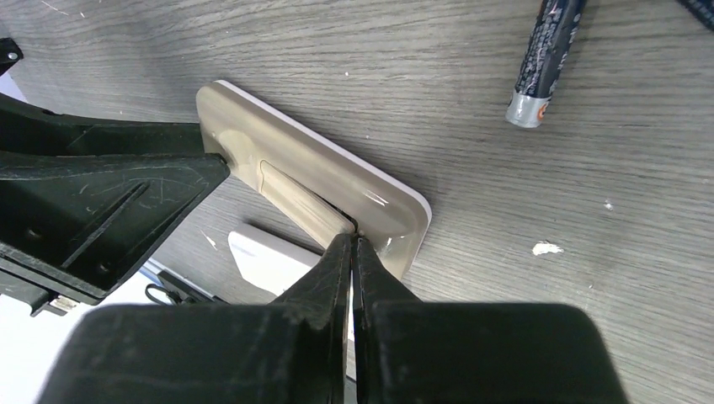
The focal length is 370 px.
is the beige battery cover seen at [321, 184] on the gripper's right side no
